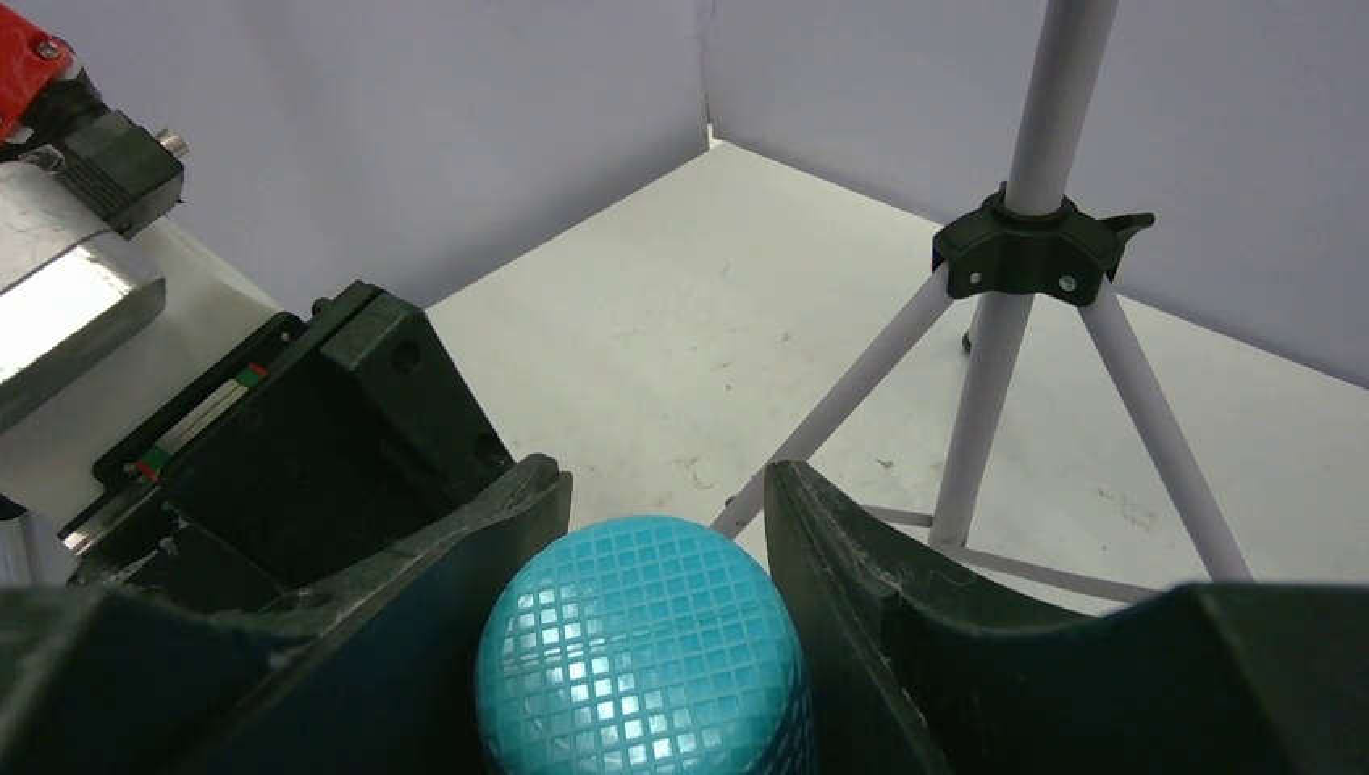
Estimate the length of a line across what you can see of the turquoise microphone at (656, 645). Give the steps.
Real span ≈ 3.7 cm
Opposite edges: (480, 645), (799, 645)
Span in the image = 799 - 480 = 319 px
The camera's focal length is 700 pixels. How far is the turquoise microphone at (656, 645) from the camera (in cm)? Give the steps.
Distance from the camera = focal length * real span / span in the image = 700 * 3.7 / 319 = 8.1 cm
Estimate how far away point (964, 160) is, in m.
0.646
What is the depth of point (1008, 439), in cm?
50.1
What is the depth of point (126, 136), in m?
0.116
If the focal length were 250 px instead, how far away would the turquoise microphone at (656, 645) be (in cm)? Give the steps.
Distance from the camera = focal length * real span / span in the image = 250 * 3.7 / 319 = 2.9 cm
